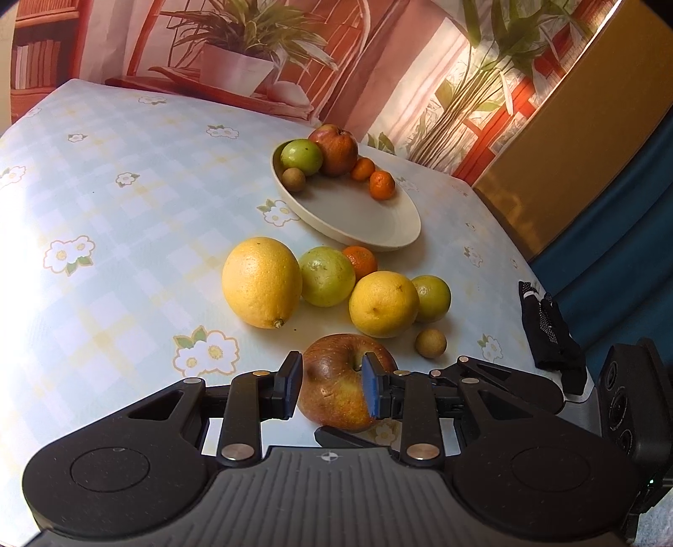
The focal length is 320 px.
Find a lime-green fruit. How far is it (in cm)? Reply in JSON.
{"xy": [433, 296], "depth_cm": 27.7}
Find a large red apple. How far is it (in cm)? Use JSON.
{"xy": [336, 391], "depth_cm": 15.3}
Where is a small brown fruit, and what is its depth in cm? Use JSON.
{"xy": [429, 343], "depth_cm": 26.9}
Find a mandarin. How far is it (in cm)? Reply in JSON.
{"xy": [361, 261], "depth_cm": 27.6}
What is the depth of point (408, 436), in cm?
6.6
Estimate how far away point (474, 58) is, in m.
0.512
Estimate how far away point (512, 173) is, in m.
0.767
